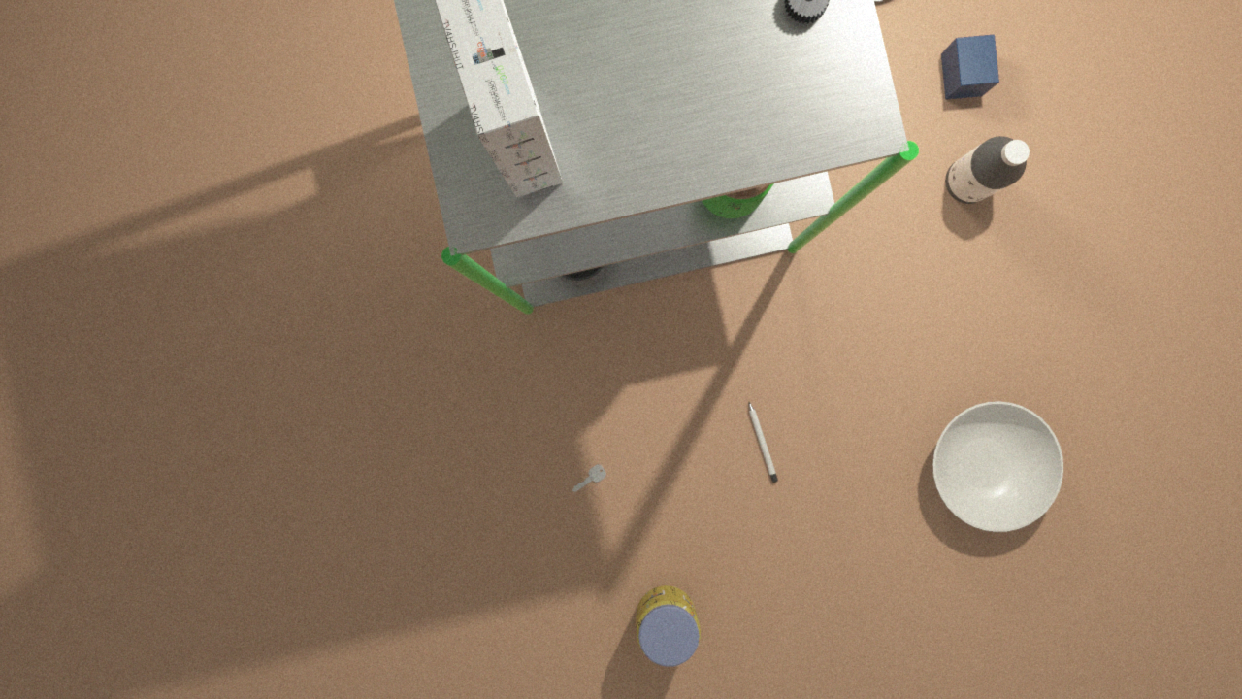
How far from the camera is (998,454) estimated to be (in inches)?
56.50

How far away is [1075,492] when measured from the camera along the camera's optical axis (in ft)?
4.712

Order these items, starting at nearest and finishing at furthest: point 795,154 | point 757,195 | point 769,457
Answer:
point 795,154 → point 757,195 → point 769,457

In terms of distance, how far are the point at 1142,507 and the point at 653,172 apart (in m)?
0.992

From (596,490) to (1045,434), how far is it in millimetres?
621

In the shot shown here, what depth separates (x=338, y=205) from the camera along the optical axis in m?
1.461

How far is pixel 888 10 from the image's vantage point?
4.791 feet

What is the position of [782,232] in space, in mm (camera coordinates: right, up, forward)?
(228, 165, 1441)

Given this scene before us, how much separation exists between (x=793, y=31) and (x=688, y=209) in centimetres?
32.4

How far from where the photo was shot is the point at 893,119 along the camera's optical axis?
840 millimetres

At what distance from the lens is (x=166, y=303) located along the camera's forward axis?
1.460 meters

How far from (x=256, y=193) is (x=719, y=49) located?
0.865 m

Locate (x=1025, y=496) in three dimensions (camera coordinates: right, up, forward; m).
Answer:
(0.559, -0.203, 1.413)

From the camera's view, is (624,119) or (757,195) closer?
(624,119)

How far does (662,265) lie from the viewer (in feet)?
4.730

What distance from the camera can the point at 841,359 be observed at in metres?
1.446
